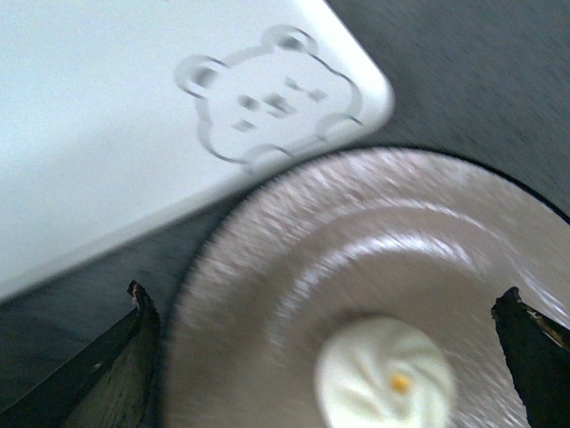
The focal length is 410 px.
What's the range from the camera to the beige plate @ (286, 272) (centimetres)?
19.4 centimeters or so.

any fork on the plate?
No, no fork there.

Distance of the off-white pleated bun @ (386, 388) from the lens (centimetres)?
Approximately 17.6 centimeters.

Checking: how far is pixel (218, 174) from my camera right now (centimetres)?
Around 24.0 centimeters.

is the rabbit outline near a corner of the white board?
It's a bear, not a rabbit.

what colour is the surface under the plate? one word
Grey

